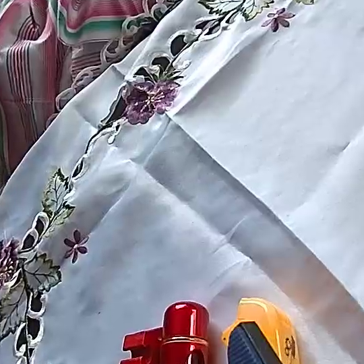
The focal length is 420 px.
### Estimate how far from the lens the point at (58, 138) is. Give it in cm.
approx. 45.1 centimetres

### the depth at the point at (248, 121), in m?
approx. 0.295 metres

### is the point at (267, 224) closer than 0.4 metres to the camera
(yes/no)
yes

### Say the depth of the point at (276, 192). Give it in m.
approx. 0.251 metres

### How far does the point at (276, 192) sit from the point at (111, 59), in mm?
approx. 319 millimetres

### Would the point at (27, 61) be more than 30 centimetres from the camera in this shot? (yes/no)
yes

